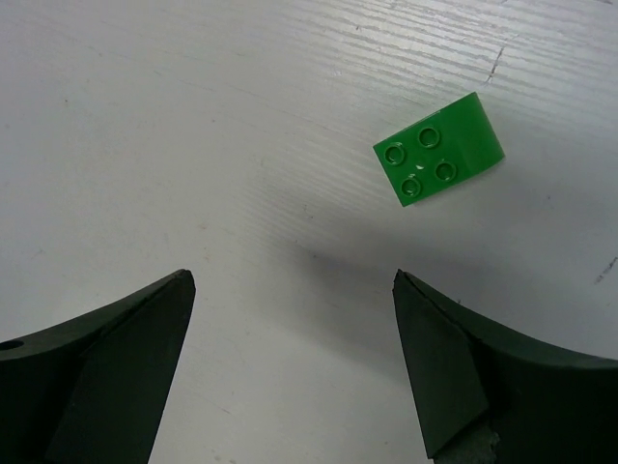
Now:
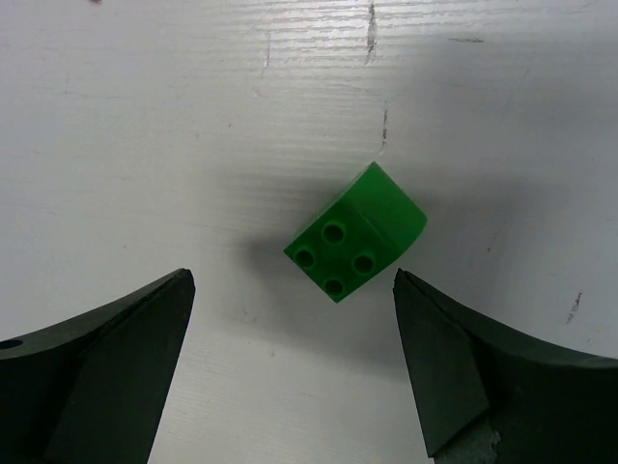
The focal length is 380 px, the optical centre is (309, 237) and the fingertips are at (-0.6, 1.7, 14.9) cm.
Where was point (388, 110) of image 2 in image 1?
[504, 48]
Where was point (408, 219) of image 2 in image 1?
[487, 150]
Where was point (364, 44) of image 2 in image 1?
out of view
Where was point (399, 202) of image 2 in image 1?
[485, 131]
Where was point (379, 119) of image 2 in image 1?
[492, 55]
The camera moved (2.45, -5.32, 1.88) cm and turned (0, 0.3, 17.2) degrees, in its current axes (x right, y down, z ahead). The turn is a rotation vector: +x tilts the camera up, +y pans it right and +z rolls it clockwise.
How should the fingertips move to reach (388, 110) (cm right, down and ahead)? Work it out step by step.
Match in image 1: (504, 48)
Lens distortion: small
Without the rotation = (504, 48) rotated by (0, -0.3, -17.2) degrees = (437, 0)
Disparity in y = 0 - 110 = -110 px
Pixels from centre = 0 - 237 = -237 px
Depth = (focal length * move down - pixels from centre * move ahead) / disparity = (380 * (-5.32) - (-237) * 1.88) / (-110) = (-2021.6 - (-445.56)) / (-110) = -1576.04 / (-110) = 14.3 cm
Right of the camera = (x - centre x) * depth / focal length = (388 - 309) * 14.3 / 380 = 3.0 cm
Down from the camera = (y - centre y) * depth / focal length = (110 - 237) * 14.3 / 380 = -4.8 cm
From the fingertips = (right, down, depth) - fingertips = (3.0, -4.8, 14.3) - (-0.6, 1.7, 14.9) = (3.6, -6.5, -0.6) cm
If I closed now, would that point be between the fingertips? no
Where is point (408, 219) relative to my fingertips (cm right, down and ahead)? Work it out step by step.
Match in image 1: (487, 150)
Lens distortion: small
Without the rotation = (487, 150) rotated by (0, -0.3, -17.2) degrees = (451, 102)
Disparity in y = 102 - 219 = -117 px
Pixels from centre = 102 - 237 = -135 px
Depth = (focal length * move down - pixels from centre * move ahead) / disparity = (380 * (-5.32) - (-135) * 1.88) / (-117) = (-2021.6 - (-253.8)) / (-117) = -1767.8 / (-117) = 15.1 cm
Right of the camera = (x - centre x) * depth / focal length = (408 - 309) * 15.1 / 380 = 3.9 cm
Down from the camera = (y - centre y) * depth / focal length = (219 - 237) * 15.1 / 380 = -0.7 cm
From the fingertips = (right, down, depth) - fingertips = (3.9, -0.7, 15.1) - (-0.6, 1.7, 14.9) = (4.5, -2.4, 0.2) cm
If I closed now, would that point be between the fingertips? no
